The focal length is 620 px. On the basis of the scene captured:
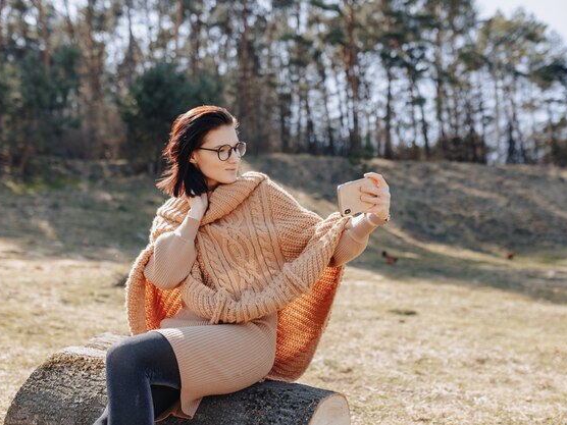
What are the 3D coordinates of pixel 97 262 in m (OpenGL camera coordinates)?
(-3.57, -0.96, -11.94)

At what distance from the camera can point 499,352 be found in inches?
268

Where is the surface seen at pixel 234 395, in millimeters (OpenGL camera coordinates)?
(-206, -764, -2580)

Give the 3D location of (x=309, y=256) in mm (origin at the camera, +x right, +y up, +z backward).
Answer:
(112, -189, -2663)

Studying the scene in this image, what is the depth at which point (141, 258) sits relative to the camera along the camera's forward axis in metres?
2.83

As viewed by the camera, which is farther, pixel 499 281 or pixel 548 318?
pixel 499 281

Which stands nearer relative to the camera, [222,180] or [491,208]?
[222,180]

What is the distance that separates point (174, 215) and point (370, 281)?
9.56 metres

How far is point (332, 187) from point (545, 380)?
18757 mm

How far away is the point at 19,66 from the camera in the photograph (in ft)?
67.0

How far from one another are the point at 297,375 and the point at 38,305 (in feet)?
18.6

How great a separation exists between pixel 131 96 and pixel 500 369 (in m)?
17.5

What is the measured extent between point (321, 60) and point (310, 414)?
2832 centimetres

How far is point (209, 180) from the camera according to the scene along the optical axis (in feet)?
9.44

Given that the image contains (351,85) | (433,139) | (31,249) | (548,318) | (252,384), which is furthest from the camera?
(433,139)

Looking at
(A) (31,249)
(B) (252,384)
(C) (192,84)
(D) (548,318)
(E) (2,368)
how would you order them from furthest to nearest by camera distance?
1. (C) (192,84)
2. (A) (31,249)
3. (D) (548,318)
4. (E) (2,368)
5. (B) (252,384)

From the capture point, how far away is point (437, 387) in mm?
5153

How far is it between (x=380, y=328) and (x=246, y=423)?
553cm

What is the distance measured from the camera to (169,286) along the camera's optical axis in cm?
272

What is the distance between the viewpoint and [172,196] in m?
2.88

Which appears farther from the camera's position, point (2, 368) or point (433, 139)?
point (433, 139)

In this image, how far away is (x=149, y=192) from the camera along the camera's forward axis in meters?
21.2

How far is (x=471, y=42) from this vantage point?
31548mm
